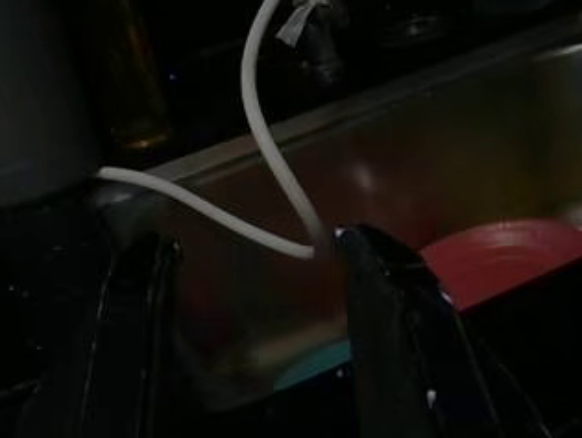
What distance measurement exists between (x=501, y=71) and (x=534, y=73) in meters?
0.034

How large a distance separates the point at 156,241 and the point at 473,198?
0.691m

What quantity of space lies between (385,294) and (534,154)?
720 mm

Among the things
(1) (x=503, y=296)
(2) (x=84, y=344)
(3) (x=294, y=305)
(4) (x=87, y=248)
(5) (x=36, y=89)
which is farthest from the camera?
(3) (x=294, y=305)

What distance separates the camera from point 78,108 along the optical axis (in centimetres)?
61.7

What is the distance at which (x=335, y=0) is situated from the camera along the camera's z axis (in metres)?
0.688

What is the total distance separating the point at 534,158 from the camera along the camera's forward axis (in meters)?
0.771

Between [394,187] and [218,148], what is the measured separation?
173 millimetres

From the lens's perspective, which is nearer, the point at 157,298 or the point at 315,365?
the point at 157,298

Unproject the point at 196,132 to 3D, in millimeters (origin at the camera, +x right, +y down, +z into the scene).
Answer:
(-89, -82, 700)

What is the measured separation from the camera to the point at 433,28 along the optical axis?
2.551 feet

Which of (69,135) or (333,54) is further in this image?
(333,54)

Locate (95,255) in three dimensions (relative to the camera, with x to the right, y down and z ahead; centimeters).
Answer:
(-12.2, 2.3, 46.3)

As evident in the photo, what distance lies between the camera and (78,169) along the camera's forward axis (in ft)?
2.029

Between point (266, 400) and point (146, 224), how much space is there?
0.364 m

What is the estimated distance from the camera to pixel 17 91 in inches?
22.47

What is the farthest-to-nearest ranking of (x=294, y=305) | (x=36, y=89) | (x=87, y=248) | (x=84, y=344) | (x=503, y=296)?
(x=294, y=305)
(x=36, y=89)
(x=87, y=248)
(x=503, y=296)
(x=84, y=344)

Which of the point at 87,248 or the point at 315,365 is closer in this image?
the point at 87,248

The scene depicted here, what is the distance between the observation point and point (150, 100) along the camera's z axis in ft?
2.207

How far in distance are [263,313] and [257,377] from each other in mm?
57

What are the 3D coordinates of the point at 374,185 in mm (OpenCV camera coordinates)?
(76, -32, 720)

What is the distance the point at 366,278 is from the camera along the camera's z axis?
9.9cm

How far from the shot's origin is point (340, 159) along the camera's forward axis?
0.701m
